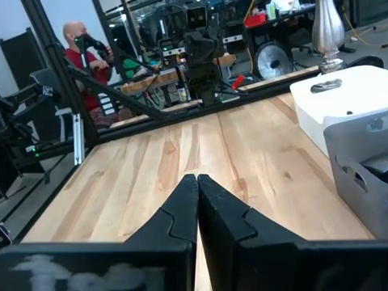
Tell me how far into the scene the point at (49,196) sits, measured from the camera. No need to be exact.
Maybe 22 in.
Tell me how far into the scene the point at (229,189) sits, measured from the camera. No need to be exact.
Maybe 16 in.
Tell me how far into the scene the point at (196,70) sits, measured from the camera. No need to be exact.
Maybe 27 in.
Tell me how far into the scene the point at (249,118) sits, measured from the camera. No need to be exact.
Maybe 25 in.
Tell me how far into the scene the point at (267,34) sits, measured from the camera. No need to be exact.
Maybe 143 in.
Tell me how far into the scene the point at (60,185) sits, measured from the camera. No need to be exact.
Maybe 23 in.
